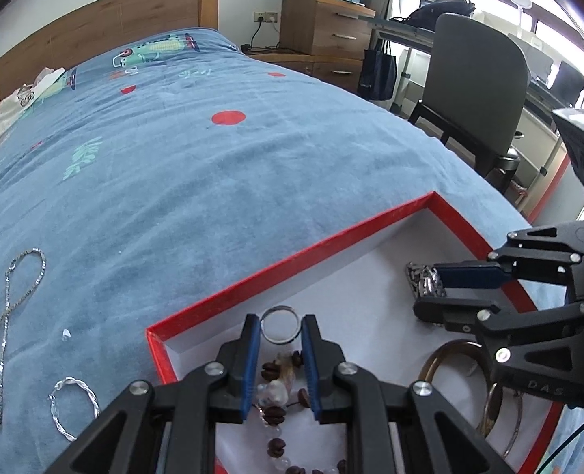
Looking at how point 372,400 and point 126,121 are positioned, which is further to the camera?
point 126,121

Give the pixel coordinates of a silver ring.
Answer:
(280, 323)

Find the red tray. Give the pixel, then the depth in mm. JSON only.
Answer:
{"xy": [292, 264], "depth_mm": 115}

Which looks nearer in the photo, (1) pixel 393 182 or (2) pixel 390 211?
(2) pixel 390 211

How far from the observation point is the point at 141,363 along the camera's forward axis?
0.318 ft

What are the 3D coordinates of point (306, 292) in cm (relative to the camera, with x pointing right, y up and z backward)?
(0.8, -3.1, -13.8)

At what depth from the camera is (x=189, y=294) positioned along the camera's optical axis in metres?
0.128

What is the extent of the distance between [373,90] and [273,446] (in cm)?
164.2

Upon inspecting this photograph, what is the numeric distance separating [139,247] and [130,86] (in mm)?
579

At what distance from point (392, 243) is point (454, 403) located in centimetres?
11.6

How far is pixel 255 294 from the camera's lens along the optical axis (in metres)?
0.112

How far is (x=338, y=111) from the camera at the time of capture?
1.054ft

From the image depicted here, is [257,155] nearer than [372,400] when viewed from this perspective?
No

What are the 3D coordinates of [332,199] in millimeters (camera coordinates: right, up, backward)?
(31, 30, -191)

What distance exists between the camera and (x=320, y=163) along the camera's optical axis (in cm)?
22.0

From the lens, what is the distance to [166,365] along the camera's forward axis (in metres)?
0.084

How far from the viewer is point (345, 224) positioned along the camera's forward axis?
17.5cm

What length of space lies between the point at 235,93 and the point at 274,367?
406 millimetres

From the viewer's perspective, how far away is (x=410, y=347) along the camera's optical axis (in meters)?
0.122
